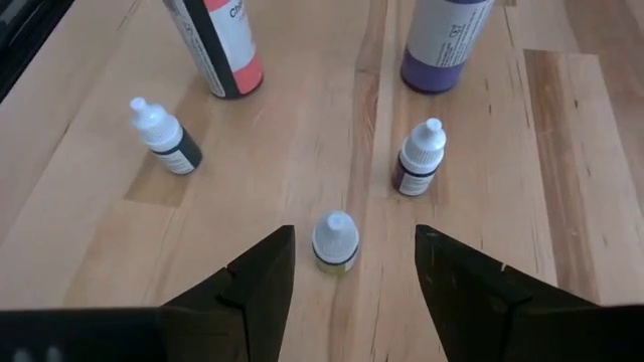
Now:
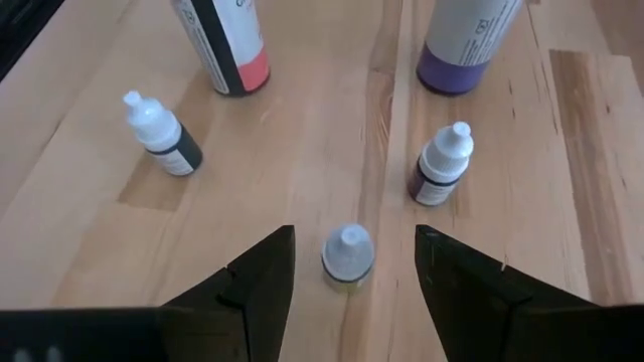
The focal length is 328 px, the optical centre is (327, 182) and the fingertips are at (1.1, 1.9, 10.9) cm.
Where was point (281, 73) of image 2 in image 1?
[273, 75]
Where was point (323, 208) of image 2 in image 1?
[314, 200]
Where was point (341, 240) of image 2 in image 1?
[327, 226]
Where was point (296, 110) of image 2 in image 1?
[288, 110]
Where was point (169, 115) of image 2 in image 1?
[172, 118]
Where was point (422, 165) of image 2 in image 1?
[402, 158]
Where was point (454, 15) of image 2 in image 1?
[430, 21]
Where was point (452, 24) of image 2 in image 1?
[428, 29]
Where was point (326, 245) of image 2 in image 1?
[315, 231]
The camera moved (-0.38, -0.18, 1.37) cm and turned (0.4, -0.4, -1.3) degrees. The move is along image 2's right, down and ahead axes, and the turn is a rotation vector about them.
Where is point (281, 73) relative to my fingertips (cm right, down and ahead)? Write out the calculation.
Same point in image 1: (273, 75)
Lens distortion: small
With the camera's turn undone = (273, 75) rotated by (-0.4, 0.4, 1.3) degrees = (278, 76)
Shift in x = 278 - 281 = -3 px, too small to triangulate
Estimated depth ≈ 18.9 cm
Right of the camera = (x - centre x) * depth / focal length = (281 - 327) * 18.9 / 328 = -2.7 cm
Down from the camera = (y - centre y) * depth / focal length = (73 - 182) * 18.9 / 328 = -6.3 cm
From the fingertips = (right, down, depth) - fingertips = (-2.7, -6.3, 18.9) - (1.1, 1.9, 10.9) = (-3.8, -8.2, 8.0) cm
Between the fingers? no
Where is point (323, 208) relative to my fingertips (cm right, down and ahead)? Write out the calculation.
Same point in image 1: (314, 200)
Lens distortion: small
With the camera's turn undone = (314, 200) rotated by (-0.4, 0.4, 1.3) degrees = (316, 202)
Shift in x = 316 - 323 = -7 px, too small to triangulate
Estimated depth ≈ 15.1 cm
Right of the camera = (x - centre x) * depth / focal length = (323 - 327) * 15.1 / 328 = -0.2 cm
Down from the camera = (y - centre y) * depth / focal length = (208 - 182) * 15.1 / 328 = 1.2 cm
From the fingertips = (right, down, depth) - fingertips = (-0.2, 1.2, 15.1) - (1.1, 1.9, 10.9) = (-1.3, -0.7, 4.2) cm
Between the fingers? no
